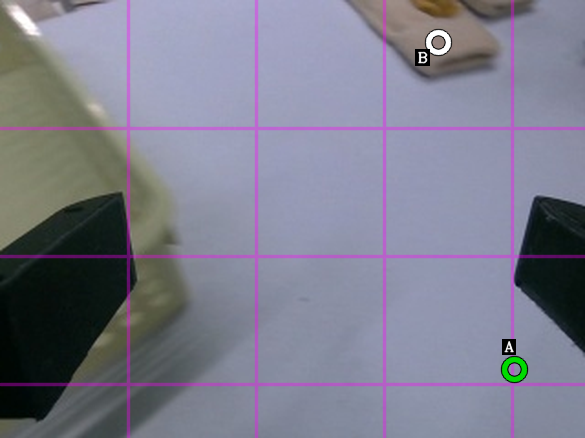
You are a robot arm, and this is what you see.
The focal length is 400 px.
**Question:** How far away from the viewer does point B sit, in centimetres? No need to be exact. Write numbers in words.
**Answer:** Thirty-two centimetres.

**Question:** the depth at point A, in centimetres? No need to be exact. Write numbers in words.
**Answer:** Nineteen centimetres.

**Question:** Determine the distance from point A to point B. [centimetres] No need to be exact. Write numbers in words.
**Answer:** Twenty-six centimetres.

